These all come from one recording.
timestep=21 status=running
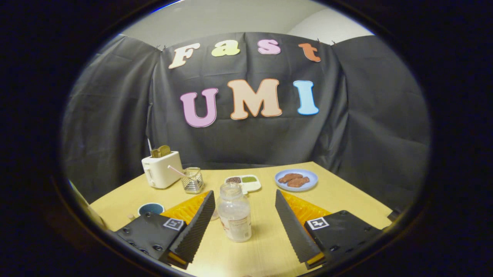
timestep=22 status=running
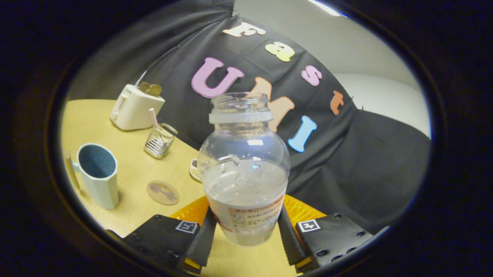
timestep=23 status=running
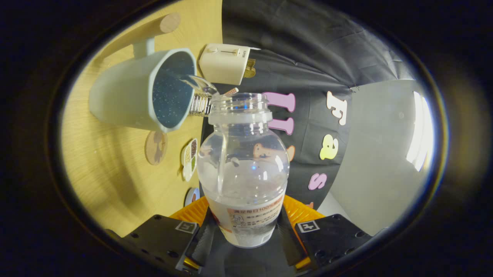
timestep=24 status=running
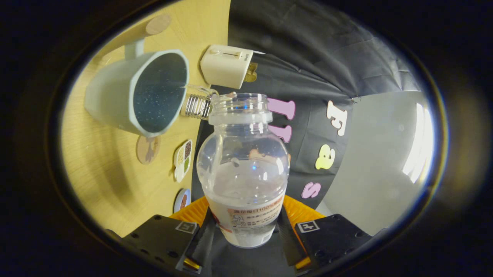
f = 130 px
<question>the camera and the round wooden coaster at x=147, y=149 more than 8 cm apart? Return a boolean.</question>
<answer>true</answer>
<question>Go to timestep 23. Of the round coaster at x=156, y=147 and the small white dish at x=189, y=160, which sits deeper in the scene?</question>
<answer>the small white dish</answer>
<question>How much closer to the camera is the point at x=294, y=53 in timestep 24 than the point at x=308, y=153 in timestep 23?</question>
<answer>29.9 cm</answer>
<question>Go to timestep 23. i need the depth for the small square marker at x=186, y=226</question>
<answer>6.1 cm</answer>
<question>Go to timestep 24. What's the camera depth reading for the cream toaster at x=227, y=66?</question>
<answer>31.2 cm</answer>
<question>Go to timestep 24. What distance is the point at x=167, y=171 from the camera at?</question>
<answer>30.8 cm</answer>
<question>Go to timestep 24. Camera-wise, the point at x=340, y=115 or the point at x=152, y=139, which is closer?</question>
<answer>the point at x=152, y=139</answer>
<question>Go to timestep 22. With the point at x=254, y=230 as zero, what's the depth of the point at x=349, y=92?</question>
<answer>97.8 cm</answer>
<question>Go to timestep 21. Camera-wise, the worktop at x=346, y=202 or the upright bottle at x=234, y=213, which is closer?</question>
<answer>the upright bottle</answer>
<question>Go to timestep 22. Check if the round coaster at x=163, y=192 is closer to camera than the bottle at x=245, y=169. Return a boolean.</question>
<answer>false</answer>
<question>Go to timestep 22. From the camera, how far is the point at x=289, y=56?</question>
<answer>78.1 cm</answer>
